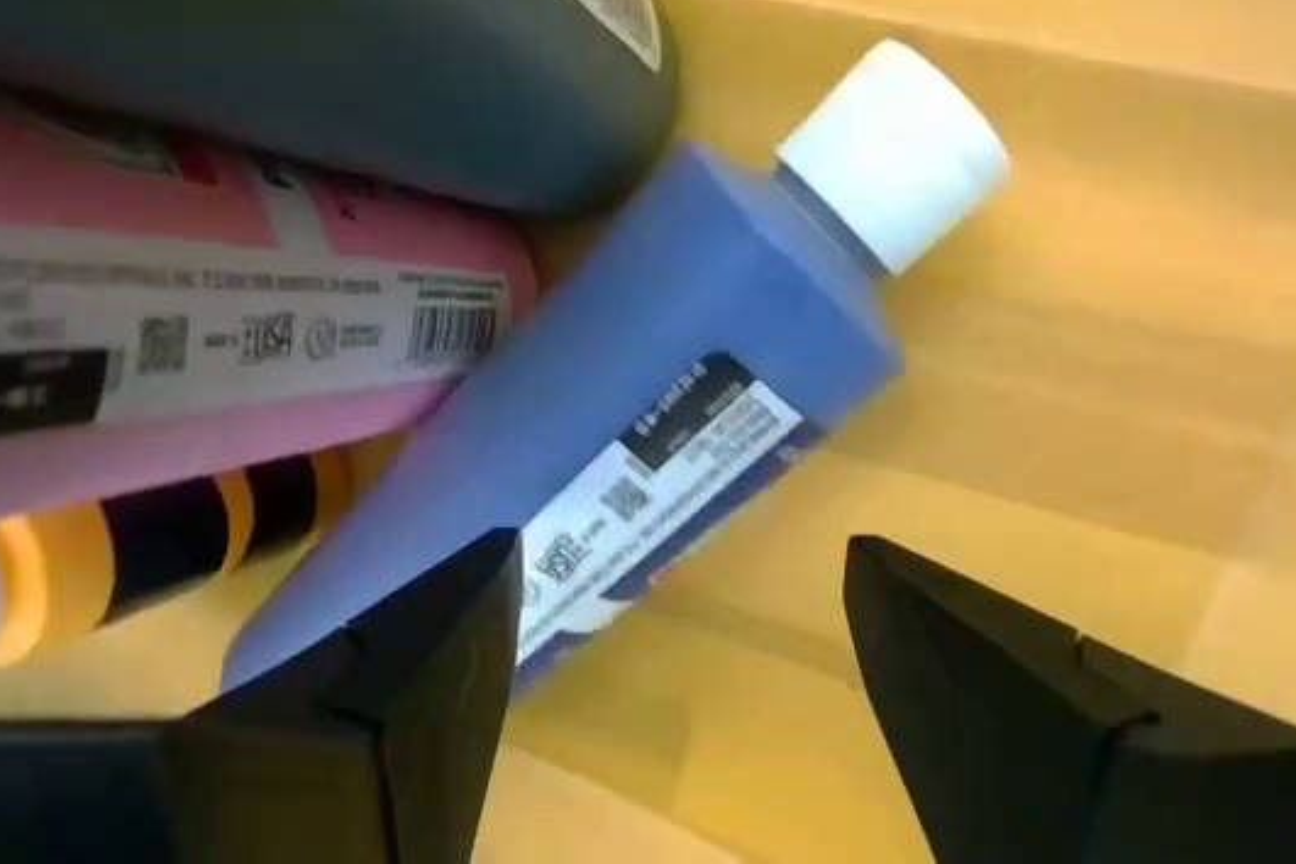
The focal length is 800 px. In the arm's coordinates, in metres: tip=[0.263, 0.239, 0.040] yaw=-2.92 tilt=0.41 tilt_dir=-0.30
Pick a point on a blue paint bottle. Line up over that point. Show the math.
Blue paint bottle: at (638, 474)
Spot straight below the gripper: (699, 548)
Gap right in the picture ≈ -0.009 m
Gap up in the picture ≈ 0.011 m
Picture right, in the arm's axes = (cos(yaw), sin(yaw)) = (cos(-2.92), sin(-2.92)) = (-0.976, -0.220)
Picture up, in the arm's axes = (-sin(yaw), cos(yaw)) = (0.220, -0.976)
Move = gap right · picture right + gap up · picture up = -0.009 · (-0.976, -0.220) + 0.011 · (0.220, -0.976) = (0.011, -0.009) m
Goal = tip + move = (0.263, 0.239) + (0.011, -0.009) = (0.274, 0.230) m
Distance to move = √(0.011² + (-0.009)²) = 0.014 m
Lined up before the move (within 0.02 m)? 0.014 < 0.02, so yes
